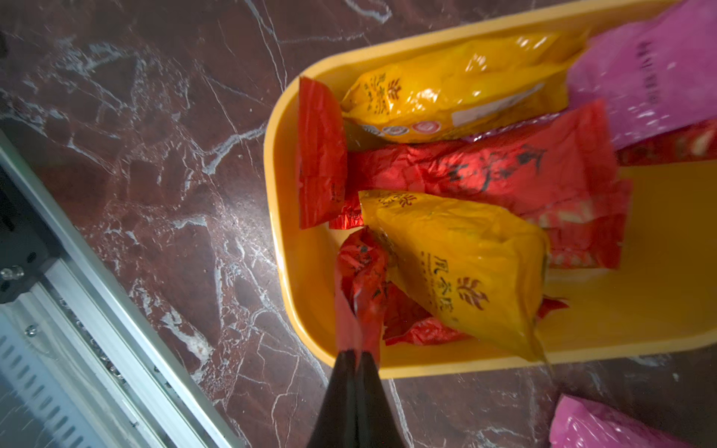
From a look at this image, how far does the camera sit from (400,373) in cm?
13.5

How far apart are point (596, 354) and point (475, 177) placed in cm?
10.2

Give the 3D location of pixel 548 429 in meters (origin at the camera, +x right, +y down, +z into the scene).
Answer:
(0.151, 0.149, 0.193)

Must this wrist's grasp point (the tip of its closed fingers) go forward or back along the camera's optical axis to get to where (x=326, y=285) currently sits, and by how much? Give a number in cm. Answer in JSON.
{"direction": "forward", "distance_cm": 8.1}

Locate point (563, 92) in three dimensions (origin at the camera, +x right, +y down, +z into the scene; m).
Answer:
(0.104, -0.058, 0.123)

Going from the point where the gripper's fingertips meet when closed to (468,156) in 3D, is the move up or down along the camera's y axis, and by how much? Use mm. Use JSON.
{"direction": "up", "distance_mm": 83}

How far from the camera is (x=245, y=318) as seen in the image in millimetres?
213

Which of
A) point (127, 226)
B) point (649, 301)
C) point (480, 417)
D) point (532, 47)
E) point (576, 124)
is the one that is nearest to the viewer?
point (532, 47)

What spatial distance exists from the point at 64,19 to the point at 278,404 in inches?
14.34

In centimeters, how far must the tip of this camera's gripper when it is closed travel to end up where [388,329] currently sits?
5.7

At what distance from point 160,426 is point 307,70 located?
0.973ft

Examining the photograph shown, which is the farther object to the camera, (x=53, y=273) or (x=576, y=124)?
(x=53, y=273)

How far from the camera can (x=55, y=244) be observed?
22.5 cm

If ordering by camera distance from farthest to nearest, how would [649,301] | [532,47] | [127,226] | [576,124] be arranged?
[127,226]
[649,301]
[576,124]
[532,47]

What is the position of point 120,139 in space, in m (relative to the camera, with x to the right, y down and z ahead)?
(-0.202, -0.065, 0.219)

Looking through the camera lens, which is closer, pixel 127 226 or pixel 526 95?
pixel 526 95

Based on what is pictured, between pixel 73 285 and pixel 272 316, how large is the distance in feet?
0.607

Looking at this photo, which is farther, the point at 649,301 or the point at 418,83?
the point at 649,301

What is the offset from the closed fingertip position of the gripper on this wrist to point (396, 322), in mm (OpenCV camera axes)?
(25, 5, 52)

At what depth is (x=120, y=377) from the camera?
225mm

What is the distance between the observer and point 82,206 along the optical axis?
22.4 centimetres

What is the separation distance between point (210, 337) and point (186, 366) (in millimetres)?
33

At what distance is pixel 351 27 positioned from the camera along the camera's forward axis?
0.199 metres

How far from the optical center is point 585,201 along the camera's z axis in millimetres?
127

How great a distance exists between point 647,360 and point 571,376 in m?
0.053

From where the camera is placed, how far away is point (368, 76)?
0.137 m

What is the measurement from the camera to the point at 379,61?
13.4 centimetres
